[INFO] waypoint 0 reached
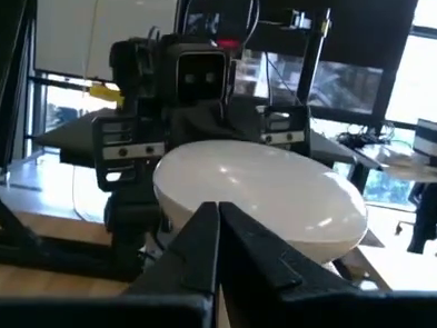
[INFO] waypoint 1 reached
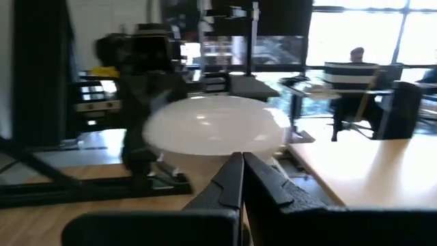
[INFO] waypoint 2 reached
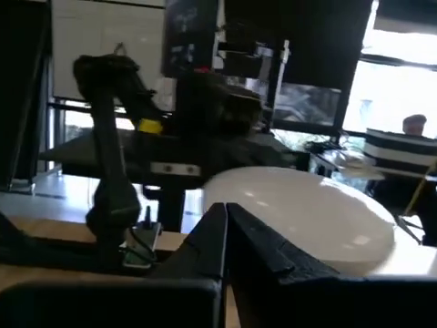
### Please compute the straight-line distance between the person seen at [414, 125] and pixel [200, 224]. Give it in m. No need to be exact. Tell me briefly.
roughly 3.3 metres

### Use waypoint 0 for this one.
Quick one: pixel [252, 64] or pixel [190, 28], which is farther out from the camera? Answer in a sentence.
Pixel [252, 64] is the farther one.

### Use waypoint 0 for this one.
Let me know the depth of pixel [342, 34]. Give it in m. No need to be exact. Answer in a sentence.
The camera is 3.1 metres from pixel [342, 34].

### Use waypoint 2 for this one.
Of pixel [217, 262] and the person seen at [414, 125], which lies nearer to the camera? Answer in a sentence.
That would be pixel [217, 262].

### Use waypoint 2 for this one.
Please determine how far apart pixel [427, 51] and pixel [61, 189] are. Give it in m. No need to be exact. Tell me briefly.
Around 3.9 metres.

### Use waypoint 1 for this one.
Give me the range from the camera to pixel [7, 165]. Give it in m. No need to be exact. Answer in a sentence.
Pixel [7, 165] sits about 2.2 metres away.

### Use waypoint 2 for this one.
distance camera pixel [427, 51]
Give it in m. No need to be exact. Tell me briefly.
3.1 metres from the camera.

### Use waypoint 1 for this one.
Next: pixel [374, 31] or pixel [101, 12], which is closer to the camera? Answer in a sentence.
That's pixel [101, 12].

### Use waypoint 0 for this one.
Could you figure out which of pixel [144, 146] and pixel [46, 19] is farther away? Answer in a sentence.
Pixel [46, 19] is farther.

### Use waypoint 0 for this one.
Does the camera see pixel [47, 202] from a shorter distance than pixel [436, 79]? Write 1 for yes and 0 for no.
1

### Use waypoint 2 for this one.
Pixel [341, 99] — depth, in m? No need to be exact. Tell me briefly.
3.2 metres from the camera.

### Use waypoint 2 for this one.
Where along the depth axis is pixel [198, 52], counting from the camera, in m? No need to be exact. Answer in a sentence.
It's 0.9 metres away.

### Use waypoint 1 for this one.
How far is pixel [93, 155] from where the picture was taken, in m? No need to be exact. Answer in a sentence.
The depth is 2.4 metres.

